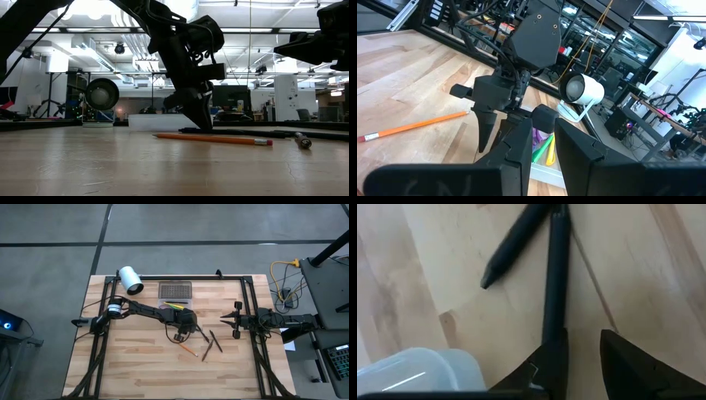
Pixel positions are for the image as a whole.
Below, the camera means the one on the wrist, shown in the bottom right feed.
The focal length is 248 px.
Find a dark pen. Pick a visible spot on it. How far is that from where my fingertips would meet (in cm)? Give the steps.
Where the fingertips would meet: pixel (584, 339), depth ≈ 11.0 cm
Dark pen: pixel (556, 271), depth ≈ 11.5 cm
Forward = object depth - fingertip depth = 11.5 - 11.0 = 0.5 cm
Right of the fingertips ≈ -1.3 cm
Down from the fingertips ≈ -3.1 cm
Distance = √(forward² + right² + down²) = √(0.5² + (-1.3)² + (-3.1)²) = 3.4 cm
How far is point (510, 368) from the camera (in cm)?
12.4
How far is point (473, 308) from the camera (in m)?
0.13
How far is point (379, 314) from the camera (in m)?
0.14
